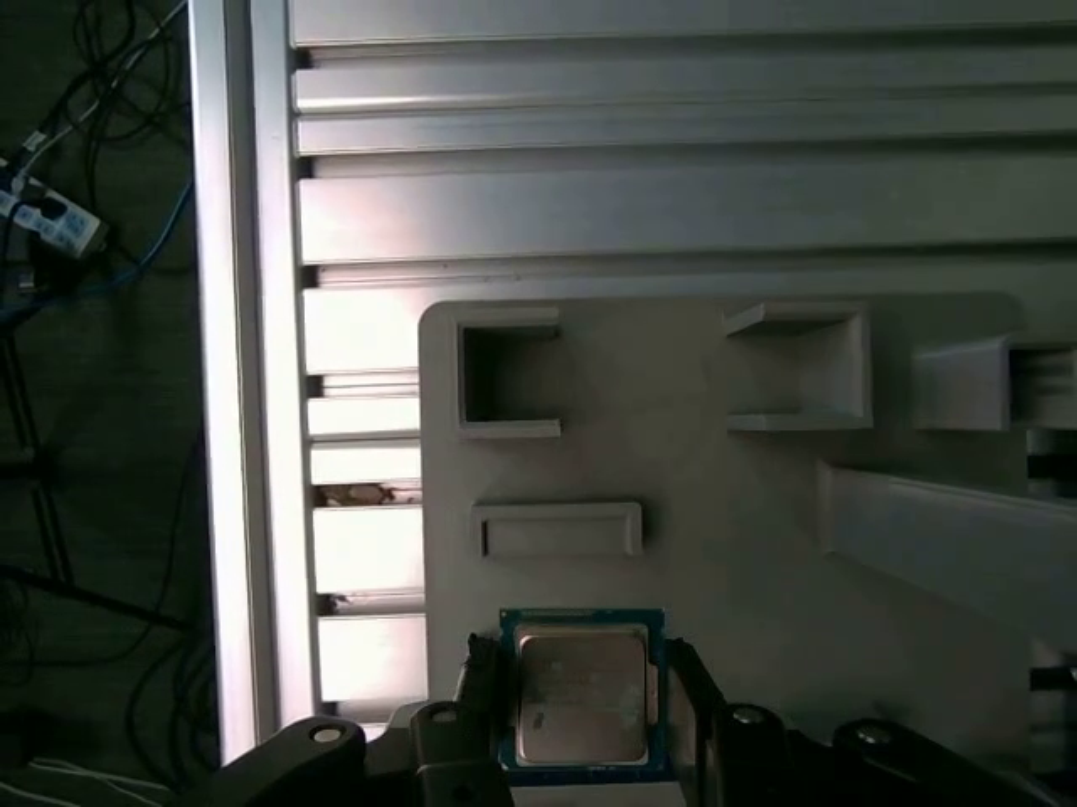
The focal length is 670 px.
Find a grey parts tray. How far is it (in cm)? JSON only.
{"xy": [648, 387], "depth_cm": 23.5}
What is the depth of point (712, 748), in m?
0.106
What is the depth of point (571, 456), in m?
0.235
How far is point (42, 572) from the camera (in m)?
1.060
